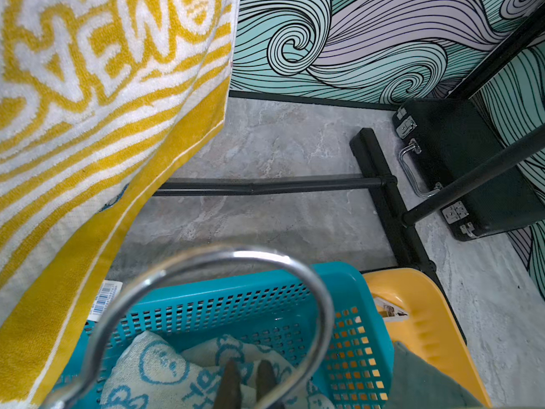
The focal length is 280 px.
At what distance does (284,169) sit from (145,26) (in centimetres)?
37.5

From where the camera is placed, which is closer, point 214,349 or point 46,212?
point 46,212

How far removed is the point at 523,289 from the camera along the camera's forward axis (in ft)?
1.895

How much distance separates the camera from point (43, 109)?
12.4 cm

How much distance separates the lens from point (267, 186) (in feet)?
1.478

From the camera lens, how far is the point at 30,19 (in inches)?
3.91

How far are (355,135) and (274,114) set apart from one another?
0.183 meters

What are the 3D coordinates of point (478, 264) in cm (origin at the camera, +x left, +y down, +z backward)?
(-38.9, 10.7, -56.8)

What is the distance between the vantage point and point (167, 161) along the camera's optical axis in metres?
0.317

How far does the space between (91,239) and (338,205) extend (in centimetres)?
39.5

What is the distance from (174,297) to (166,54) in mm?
194

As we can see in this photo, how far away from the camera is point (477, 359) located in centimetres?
47.1

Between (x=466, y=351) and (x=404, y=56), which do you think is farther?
(x=404, y=56)

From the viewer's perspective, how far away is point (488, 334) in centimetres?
50.0

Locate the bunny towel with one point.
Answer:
(156, 372)

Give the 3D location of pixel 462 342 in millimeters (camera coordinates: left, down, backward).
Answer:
(-251, 173, -394)

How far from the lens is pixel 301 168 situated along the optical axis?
0.527 m

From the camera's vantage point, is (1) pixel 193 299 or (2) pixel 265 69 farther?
(2) pixel 265 69
